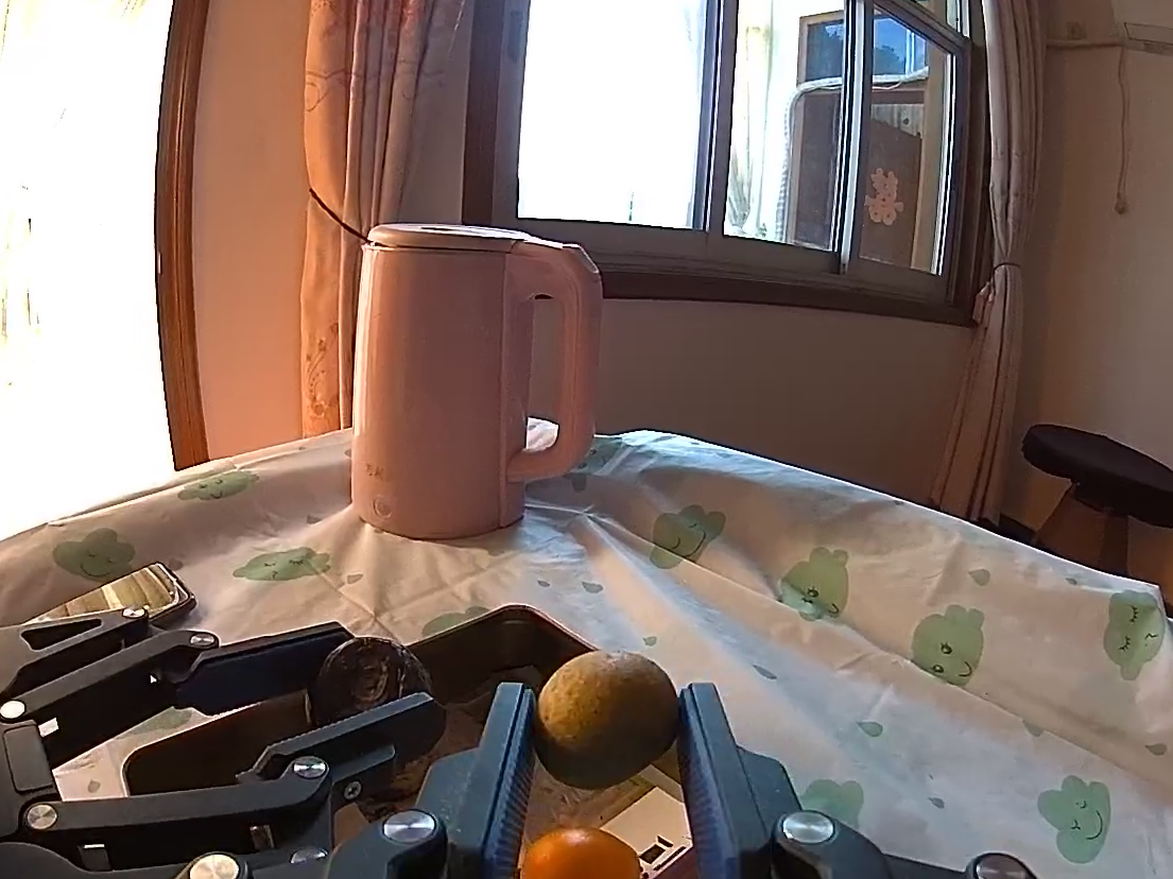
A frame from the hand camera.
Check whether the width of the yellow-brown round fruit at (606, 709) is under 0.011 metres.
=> No.
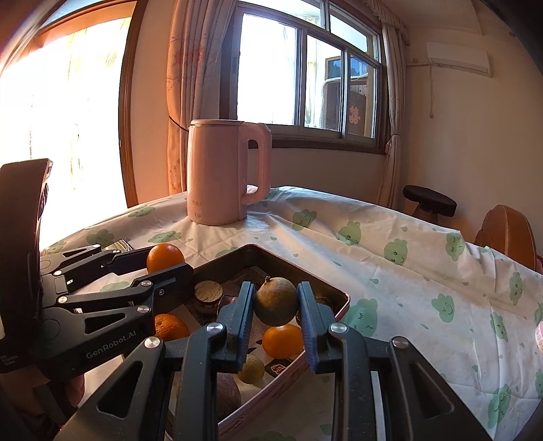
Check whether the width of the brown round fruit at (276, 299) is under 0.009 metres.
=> No.
